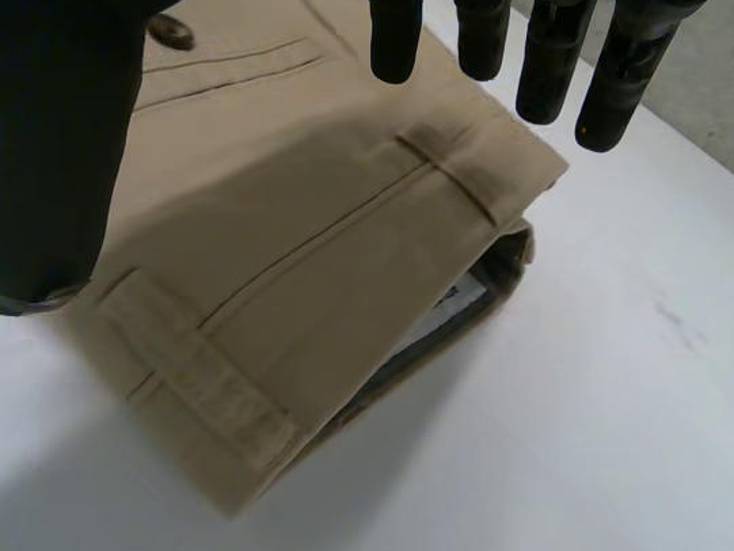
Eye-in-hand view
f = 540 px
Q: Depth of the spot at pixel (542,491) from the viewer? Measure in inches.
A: 7.4 inches from the camera.
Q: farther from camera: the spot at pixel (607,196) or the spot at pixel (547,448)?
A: The spot at pixel (607,196) is further.
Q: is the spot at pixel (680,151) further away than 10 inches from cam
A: Yes
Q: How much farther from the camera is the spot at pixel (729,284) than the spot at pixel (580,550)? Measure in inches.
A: The spot at pixel (729,284) is 7.2 inches farther back.
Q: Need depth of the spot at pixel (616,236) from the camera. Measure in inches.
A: Roughly 13.2 inches.
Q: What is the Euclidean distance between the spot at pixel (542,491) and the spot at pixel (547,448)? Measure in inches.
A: About 0.7 inches, straight-line.
